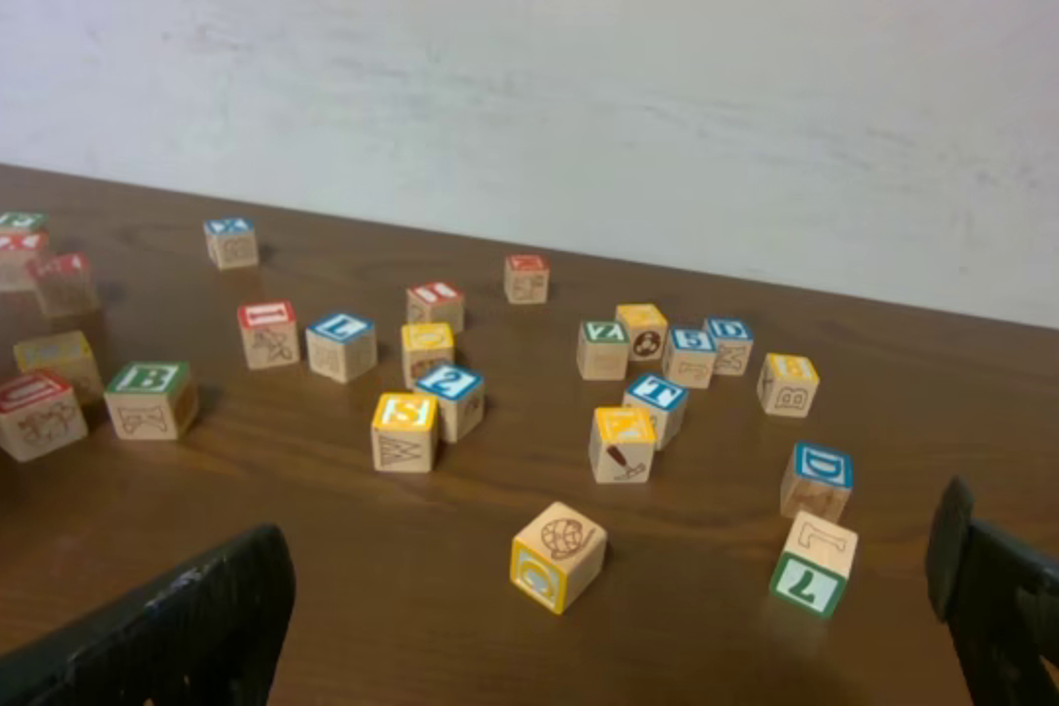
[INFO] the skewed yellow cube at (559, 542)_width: 3.8 cm
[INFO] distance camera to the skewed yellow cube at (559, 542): 27.1 cm
